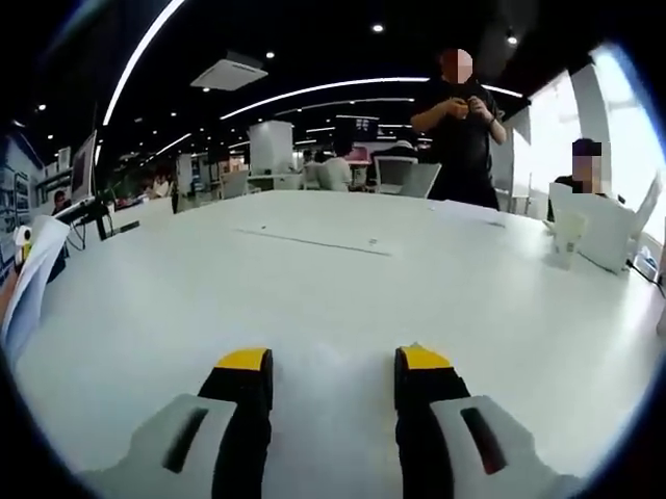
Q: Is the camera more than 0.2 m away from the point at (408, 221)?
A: Yes.
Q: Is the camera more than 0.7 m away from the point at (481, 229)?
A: No.
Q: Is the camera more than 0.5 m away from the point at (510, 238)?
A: No.
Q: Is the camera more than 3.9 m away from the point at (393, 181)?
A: No.
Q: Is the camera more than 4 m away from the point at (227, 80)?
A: No.
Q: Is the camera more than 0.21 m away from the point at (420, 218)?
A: Yes.
